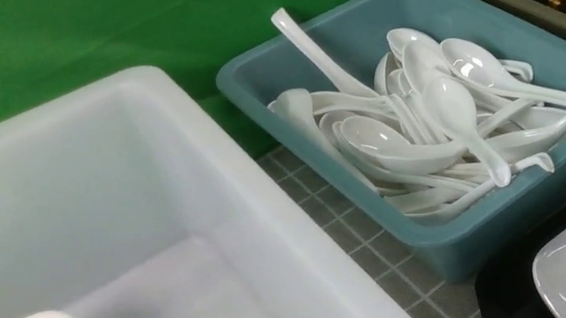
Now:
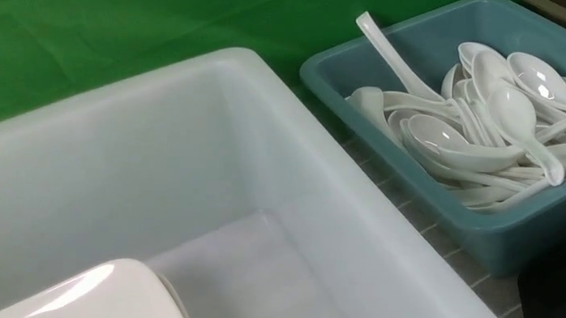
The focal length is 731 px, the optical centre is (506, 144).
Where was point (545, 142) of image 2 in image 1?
[488, 134]
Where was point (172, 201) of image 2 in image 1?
[91, 239]
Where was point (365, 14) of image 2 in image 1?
[280, 10]
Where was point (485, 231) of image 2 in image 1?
[432, 245]
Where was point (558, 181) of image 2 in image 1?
[505, 181]
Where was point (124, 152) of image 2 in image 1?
[29, 195]
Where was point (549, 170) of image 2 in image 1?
[494, 170]
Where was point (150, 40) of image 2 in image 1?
[42, 67]
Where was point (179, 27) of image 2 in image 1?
[74, 49]
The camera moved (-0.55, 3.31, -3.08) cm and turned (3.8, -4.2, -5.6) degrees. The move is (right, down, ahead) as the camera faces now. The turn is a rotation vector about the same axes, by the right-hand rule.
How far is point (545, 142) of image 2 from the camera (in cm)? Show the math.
Same point in image 1: (488, 134)
Lens distortion: small
With the camera's turn undone = (488, 134) rotated by (-3.8, 4.2, 5.6) degrees = (540, 183)
Shift in y = 183 - 142 = 41 px
Pixels from centre = 183 - 144 = 39 px
Depth = (focal length × move down - pixels from centre × move ahead) / shift = (731 × 3.31 - 39 × (-3.08)) / 41 = (2419.61 - (-120.12)) / 41 = 2539.73 / 41 = 61.9 cm
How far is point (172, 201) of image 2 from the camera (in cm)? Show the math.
Same point in image 1: (91, 239)
Lens distortion: small
With the camera's turn undone = (91, 239) rotated by (-3.8, 4.2, 5.6) degrees = (147, 247)
Shift in y = 247 - 201 = 46 px
Pixels from centre = 247 - 144 = 103 px
Depth = (focal length × move down - pixels from centre × move ahead) / shift = (731 × 3.31 - 103 × (-3.08)) / 46 = (2419.61 - (-317.24)) / 46 = 2736.85 / 46 = 59.5 cm
